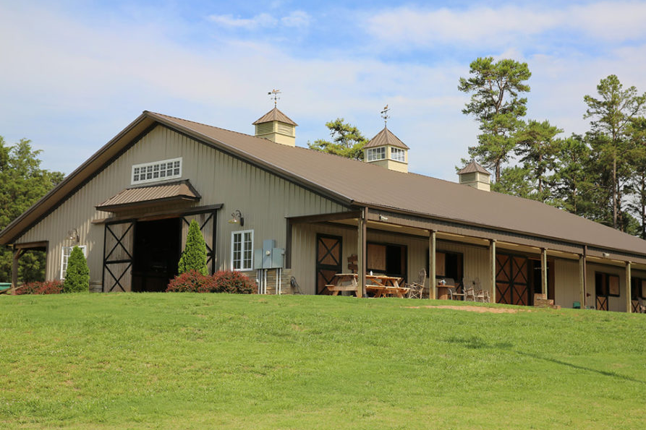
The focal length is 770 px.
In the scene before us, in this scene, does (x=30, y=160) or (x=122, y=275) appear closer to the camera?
(x=122, y=275)

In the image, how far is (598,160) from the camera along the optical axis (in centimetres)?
5437

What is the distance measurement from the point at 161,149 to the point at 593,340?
50.2 feet

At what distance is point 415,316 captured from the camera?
15518mm

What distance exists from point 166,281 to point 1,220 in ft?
89.1

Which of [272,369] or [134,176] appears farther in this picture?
[134,176]

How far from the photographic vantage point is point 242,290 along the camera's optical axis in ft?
67.2

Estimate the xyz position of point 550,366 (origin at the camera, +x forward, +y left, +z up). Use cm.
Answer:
(1197, -356, -236)

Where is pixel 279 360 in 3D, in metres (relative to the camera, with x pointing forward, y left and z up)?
(11.59, 0.65, -2.19)

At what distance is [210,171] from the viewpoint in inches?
908

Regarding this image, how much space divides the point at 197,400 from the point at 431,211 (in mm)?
12881

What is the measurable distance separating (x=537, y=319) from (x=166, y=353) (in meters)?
8.53

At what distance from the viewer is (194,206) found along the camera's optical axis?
23290 millimetres

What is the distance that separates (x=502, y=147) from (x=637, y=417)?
43.2m

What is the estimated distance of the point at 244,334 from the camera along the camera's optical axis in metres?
13.3

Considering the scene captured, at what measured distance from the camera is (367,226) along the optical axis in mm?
22208

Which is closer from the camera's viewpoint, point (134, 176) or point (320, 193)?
point (320, 193)

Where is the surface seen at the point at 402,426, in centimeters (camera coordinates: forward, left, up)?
(872, -90, -240)

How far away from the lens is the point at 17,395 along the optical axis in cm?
986

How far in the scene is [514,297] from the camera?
95.5 ft

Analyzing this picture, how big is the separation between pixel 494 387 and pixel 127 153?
60.1ft

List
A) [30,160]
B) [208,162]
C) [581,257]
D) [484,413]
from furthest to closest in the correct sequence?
[30,160] > [581,257] > [208,162] > [484,413]

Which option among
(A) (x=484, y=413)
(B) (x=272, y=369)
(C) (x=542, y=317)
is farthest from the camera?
(C) (x=542, y=317)
